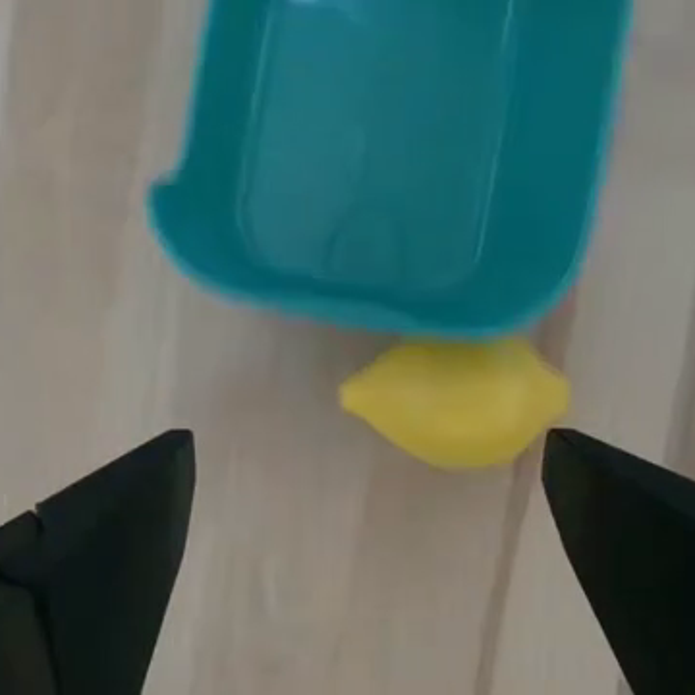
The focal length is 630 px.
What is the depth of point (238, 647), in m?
0.203
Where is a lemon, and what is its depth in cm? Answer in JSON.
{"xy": [454, 402], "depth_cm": 16.3}
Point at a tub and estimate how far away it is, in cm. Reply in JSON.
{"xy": [392, 165], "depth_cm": 19.8}
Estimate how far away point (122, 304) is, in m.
0.203
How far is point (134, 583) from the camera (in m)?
0.081
